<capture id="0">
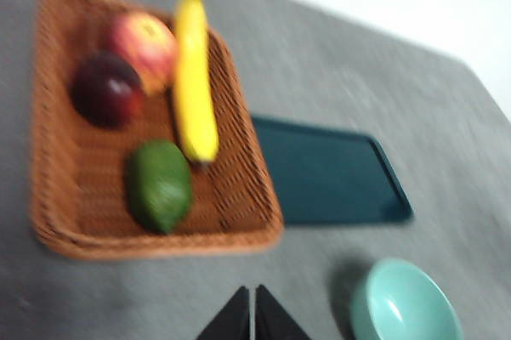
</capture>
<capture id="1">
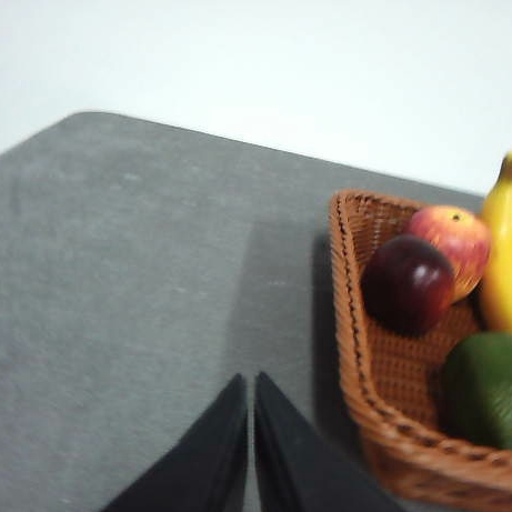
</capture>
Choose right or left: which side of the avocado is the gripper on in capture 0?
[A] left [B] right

B

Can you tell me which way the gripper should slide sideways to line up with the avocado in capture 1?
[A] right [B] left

A

